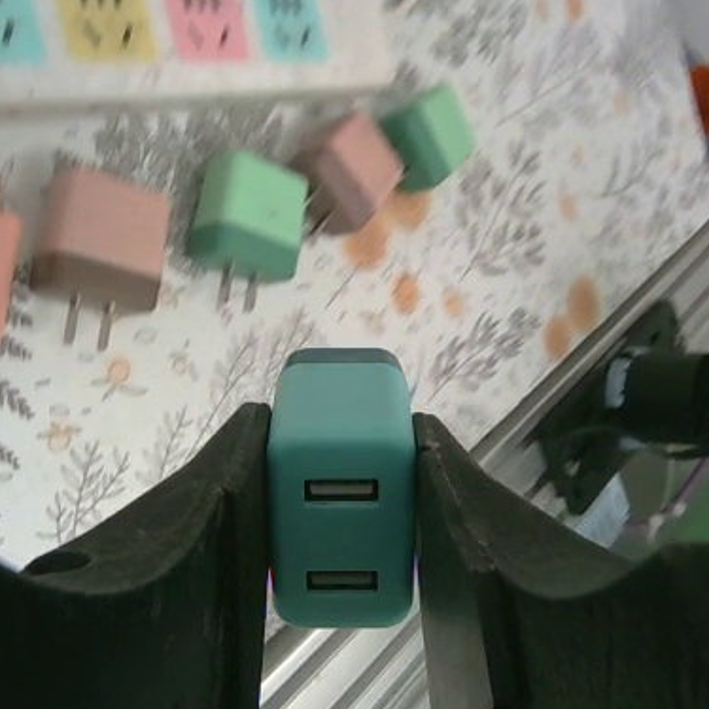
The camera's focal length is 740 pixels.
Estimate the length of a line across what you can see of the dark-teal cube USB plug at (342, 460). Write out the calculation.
Real size ~ 5.3 cm
Endpoints: (342, 348), (342, 626)
Size in the image = 626 - 348 = 278 px
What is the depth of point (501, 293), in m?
0.45
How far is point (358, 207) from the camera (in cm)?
33.8
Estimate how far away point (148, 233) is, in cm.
26.8
